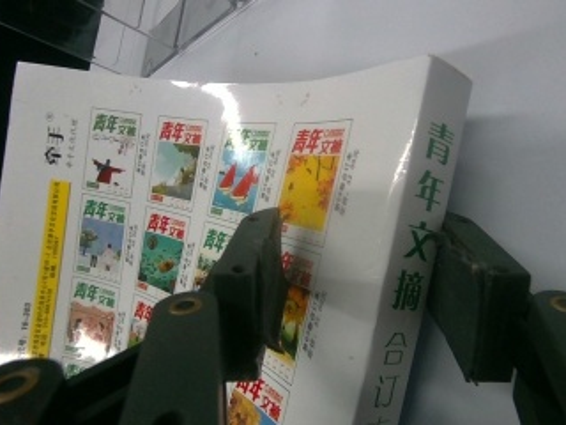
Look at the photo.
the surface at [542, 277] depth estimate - 8 cm
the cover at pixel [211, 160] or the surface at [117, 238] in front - the cover at pixel [211, 160]
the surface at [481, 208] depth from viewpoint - 9 cm
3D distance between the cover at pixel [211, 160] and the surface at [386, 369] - 9 cm
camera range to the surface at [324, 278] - 9 cm
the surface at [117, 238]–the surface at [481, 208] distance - 14 cm
